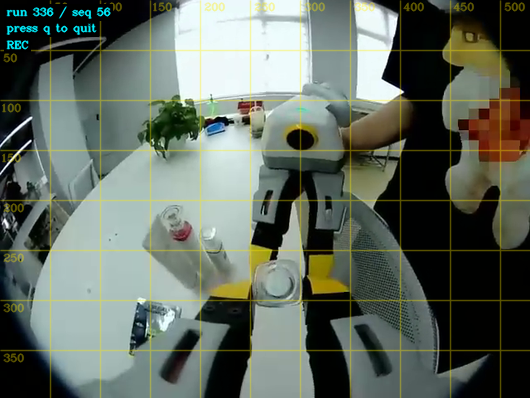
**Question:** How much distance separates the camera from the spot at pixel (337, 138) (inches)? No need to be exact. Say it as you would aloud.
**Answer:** five inches

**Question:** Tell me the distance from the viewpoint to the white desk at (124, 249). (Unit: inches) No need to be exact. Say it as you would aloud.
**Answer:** fifteen inches

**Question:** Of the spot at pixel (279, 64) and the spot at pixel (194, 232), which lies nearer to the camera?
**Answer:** the spot at pixel (194, 232)

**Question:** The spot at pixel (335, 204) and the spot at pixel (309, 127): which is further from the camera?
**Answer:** the spot at pixel (335, 204)

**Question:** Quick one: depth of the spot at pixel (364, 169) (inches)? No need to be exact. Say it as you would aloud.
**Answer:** eighty-six inches

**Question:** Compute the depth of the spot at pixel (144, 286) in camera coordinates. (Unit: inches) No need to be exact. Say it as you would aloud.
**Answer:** twelve inches

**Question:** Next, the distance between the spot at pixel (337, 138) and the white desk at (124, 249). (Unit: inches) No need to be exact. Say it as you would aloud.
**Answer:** twenty-three inches

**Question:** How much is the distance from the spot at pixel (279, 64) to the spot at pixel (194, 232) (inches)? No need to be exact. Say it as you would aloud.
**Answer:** eighty-nine inches

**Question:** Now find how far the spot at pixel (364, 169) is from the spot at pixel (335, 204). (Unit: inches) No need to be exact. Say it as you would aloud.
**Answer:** ninety-five inches

